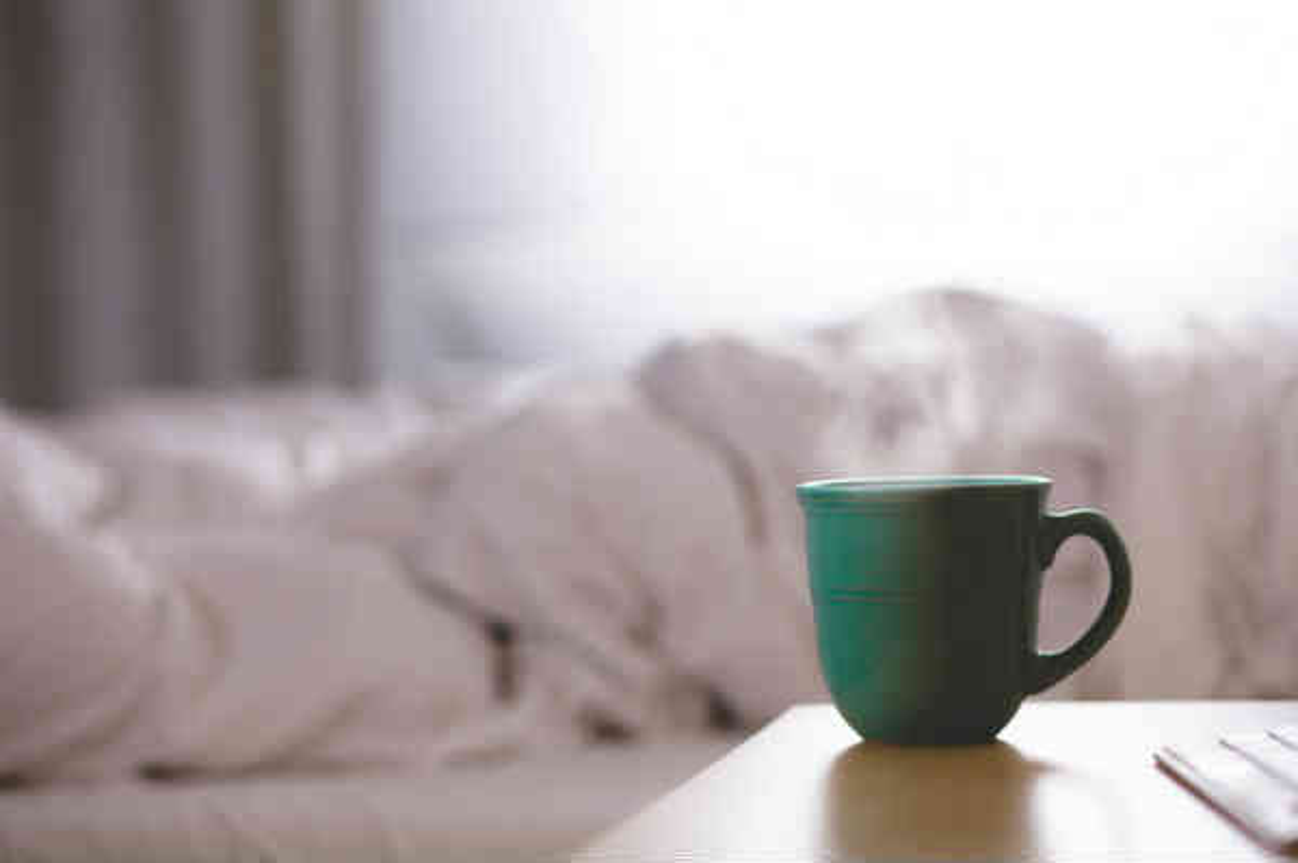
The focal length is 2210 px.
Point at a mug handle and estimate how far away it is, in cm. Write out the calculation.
Pixel: (1110, 608)
Opposite edges: (1061, 680), (1095, 511)
Size in the image = √((1095 − 1061)² + (680 − 511)²) = 172 px
Actual size ≈ 6.5 cm
Distance from the camera = focal length × actual size ÷ size in the image = 2210 × 6.5 ÷ 172 = 83.5 cm
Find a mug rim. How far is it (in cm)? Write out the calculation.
Pixel: (911, 485)
Opposite edges: (799, 492), (1050, 481)
Size in the image = √((1050 − 799)² + (492 − 481)²) = 251 px
Actual size ≈ 9.3 cm
Distance from the camera = focal length × actual size ÷ size in the image = 2210 × 9.3 ÷ 251 = 81.9 cm
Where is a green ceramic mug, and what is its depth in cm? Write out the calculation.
Pixel: (942, 598)
Opposite edges: (816, 619), (1128, 567)
Size in the image = √((1128 − 816)² + (619 − 567)²) = 316 px
Actual size ≈ 11.6 cm
Distance from the camera = focal length × actual size ÷ size in the image = 2210 × 11.6 ÷ 316 = 81.1 cm
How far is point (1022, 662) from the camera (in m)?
0.823
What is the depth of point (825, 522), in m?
0.832
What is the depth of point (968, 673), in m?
0.812
